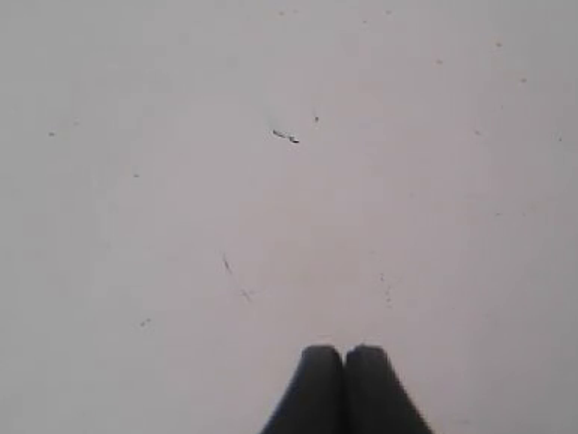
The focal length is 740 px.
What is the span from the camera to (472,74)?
1.088ft

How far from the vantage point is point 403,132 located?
312 millimetres

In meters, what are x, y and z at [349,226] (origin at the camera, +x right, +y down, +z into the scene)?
(0.023, 0.003, 0.281)

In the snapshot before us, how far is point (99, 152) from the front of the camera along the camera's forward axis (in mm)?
324

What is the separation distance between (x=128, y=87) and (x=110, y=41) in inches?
1.57

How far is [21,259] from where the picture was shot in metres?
0.290

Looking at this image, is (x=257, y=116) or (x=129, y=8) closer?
(x=257, y=116)

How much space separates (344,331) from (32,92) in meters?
0.200

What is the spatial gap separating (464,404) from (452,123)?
5.17 inches

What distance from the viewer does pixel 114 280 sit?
0.913 feet

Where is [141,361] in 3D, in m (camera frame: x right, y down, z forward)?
(-0.050, 0.049, 0.255)

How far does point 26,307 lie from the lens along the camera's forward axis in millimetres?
276

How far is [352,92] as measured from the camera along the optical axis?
0.332 m

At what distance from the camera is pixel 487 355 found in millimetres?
238

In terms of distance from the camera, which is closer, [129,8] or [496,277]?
[496,277]

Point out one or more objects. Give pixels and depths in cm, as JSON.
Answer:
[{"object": "bare table", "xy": [305, 104], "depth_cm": 33.0}]

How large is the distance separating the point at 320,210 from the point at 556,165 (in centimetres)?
9.6

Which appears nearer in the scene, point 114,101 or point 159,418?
point 159,418
